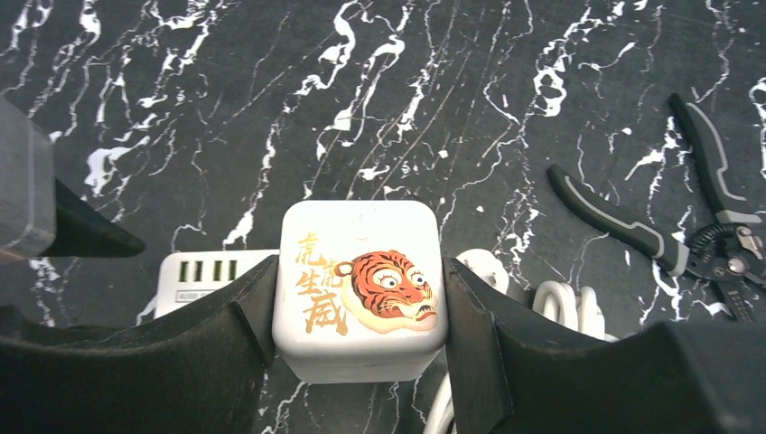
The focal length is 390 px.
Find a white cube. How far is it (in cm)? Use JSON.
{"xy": [359, 303], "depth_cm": 12.1}
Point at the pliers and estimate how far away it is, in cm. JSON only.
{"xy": [719, 257], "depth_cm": 25.1}
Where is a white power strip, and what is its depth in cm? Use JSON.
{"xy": [195, 271], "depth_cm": 24.1}
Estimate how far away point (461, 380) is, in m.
0.118
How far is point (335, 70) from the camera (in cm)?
31.1
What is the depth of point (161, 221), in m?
0.283
